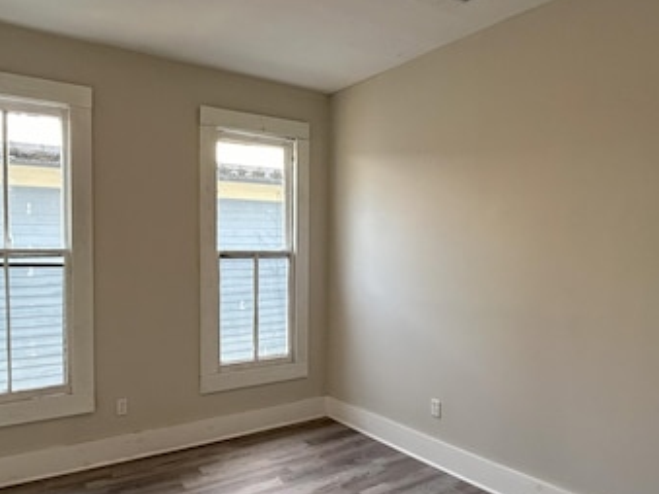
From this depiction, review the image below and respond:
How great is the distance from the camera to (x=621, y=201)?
2558 millimetres

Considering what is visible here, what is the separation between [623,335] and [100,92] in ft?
11.0

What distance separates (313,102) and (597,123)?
7.51 feet

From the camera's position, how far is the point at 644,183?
2480 mm

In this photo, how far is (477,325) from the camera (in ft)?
10.4

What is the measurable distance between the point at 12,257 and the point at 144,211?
87 centimetres

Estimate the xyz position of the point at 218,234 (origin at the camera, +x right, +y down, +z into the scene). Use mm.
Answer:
(-870, -87, 3768)

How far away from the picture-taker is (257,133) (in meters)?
3.92

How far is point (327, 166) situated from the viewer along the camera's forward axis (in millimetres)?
4359

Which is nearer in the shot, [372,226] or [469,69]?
[469,69]

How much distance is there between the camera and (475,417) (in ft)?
10.4

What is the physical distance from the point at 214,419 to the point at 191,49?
2.66 metres

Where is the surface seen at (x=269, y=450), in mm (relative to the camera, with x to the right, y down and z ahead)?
(-455, 1487, 3519)

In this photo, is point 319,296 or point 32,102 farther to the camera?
point 319,296

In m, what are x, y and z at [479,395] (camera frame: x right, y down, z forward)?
(0.91, 0.94, 3.14)

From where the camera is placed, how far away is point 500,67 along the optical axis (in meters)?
3.09

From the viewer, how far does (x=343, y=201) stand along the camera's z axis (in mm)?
4227

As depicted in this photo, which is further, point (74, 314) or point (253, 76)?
point (253, 76)

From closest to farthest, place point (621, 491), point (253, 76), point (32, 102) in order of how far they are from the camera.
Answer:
point (621, 491), point (32, 102), point (253, 76)

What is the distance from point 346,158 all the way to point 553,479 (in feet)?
8.82

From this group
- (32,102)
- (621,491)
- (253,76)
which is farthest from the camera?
(253,76)

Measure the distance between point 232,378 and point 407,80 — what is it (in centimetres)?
257

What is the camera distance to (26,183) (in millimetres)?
2966
